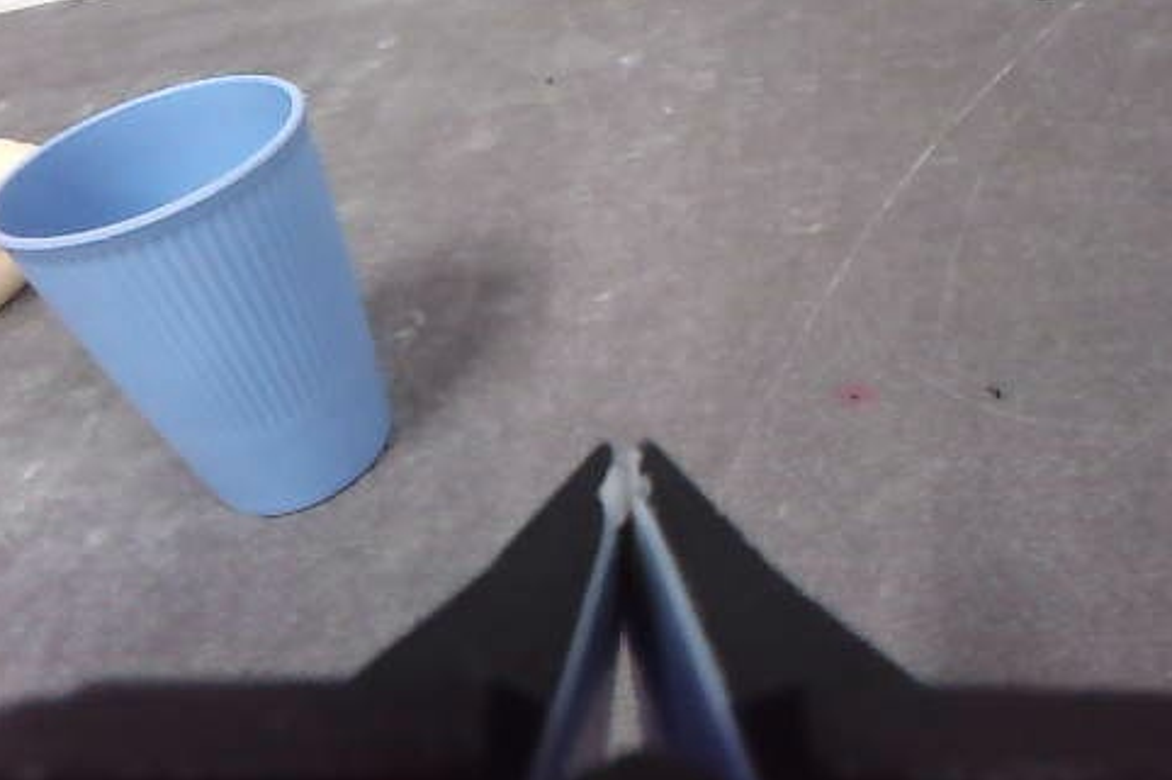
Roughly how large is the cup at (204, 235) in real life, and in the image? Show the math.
Physical size ≈ 12.4 cm
Opposite edges: (103, 111), (380, 450)
Size in the image = √((380 − 103)² + (450 − 111)²) = 438 px
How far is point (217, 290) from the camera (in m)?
0.268
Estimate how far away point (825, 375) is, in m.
0.307
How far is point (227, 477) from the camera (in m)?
0.308
